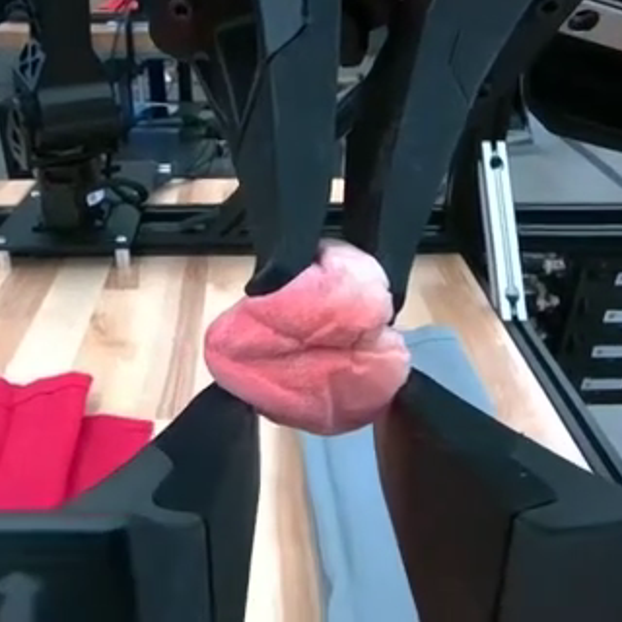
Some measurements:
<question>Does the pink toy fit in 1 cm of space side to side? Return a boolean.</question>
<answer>false</answer>
